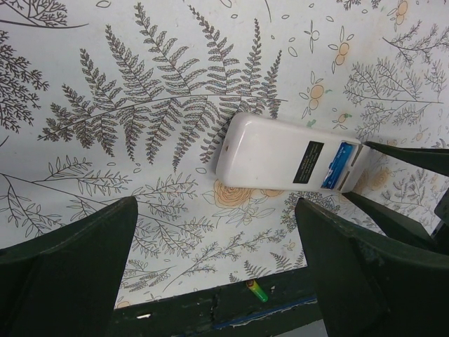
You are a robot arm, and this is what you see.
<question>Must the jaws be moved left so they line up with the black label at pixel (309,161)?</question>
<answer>no</answer>
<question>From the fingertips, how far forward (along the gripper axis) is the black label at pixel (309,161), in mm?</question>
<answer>approximately 66 mm</answer>
